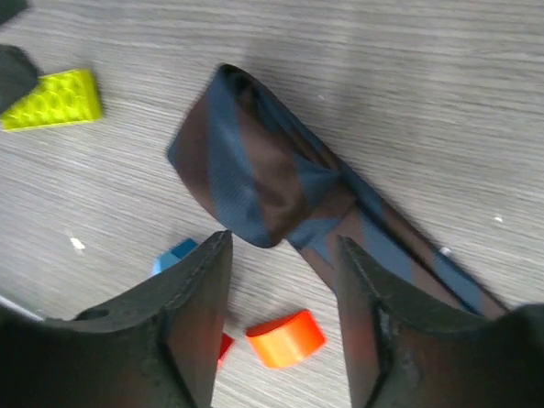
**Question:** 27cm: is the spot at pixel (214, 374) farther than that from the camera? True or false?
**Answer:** False.

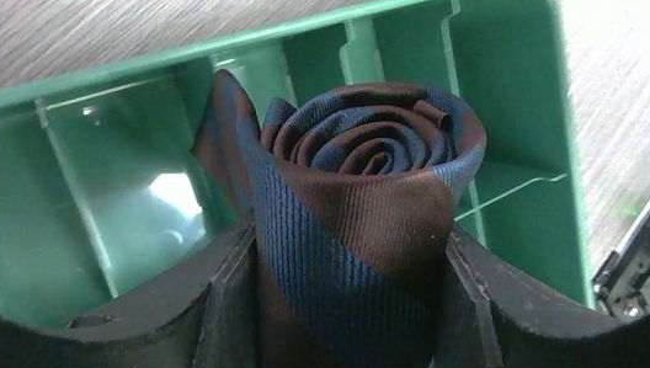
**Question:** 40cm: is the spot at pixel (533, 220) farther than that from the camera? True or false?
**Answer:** False.

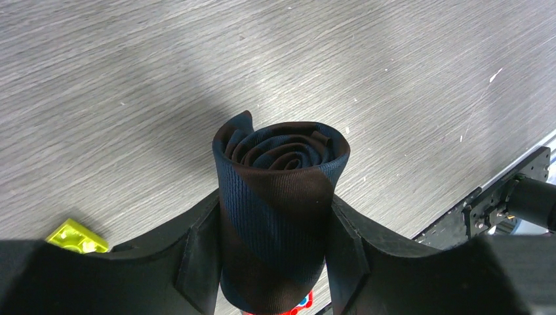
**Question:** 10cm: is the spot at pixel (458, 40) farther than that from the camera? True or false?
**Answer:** True.

